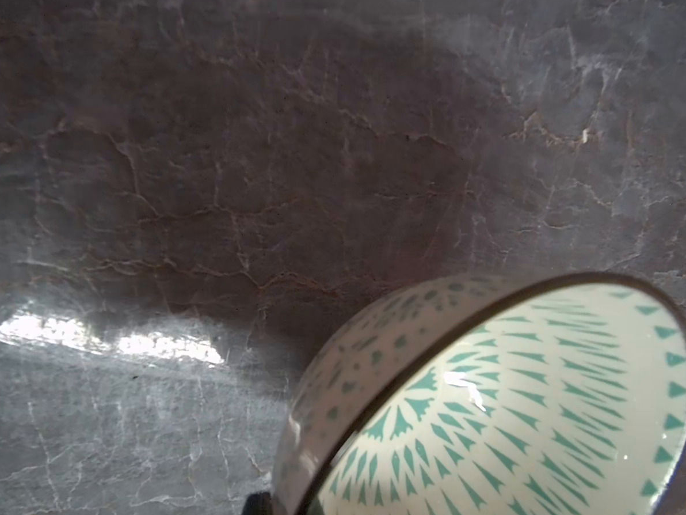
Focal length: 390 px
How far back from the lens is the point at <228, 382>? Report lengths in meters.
Around 0.14 m.
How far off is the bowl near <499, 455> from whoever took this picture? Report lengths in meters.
About 0.14 m.
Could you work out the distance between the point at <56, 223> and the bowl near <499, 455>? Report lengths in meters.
Approximately 0.16 m.
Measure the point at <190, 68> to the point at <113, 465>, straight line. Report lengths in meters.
It comes to 0.13 m.
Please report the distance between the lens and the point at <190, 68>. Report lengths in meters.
The depth is 0.11 m.
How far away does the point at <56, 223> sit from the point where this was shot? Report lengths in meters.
0.10 m from the camera.
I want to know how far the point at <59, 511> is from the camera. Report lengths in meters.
I'd estimate 0.12 m.
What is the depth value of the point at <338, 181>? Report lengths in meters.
Roughly 0.14 m from the viewpoint.
